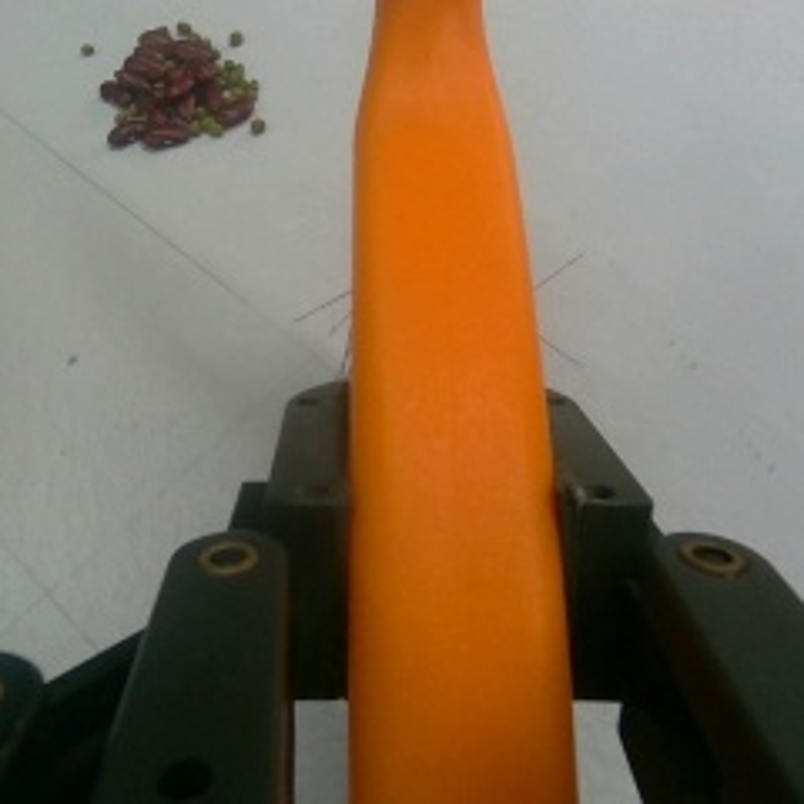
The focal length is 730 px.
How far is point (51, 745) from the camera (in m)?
0.061
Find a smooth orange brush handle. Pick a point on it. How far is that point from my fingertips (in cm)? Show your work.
Where the fingertips would meet: at (418, 443), depth ≈ 11.2 cm
Smooth orange brush handle: at (457, 675), depth ≈ 7.0 cm
Forward = object depth − fingertip depth = 7.0 − 11.2 = -4.2 cm
Right of the fingertips ≈ 0.0 cm
Down from the fingertips ≈ 2.0 cm
Total distance = √(forward² + right² + down²) = √((-4.2)² + 0.0² + 2.0²) = 4.7 cm
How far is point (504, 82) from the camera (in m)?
0.268
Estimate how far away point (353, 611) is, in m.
0.076
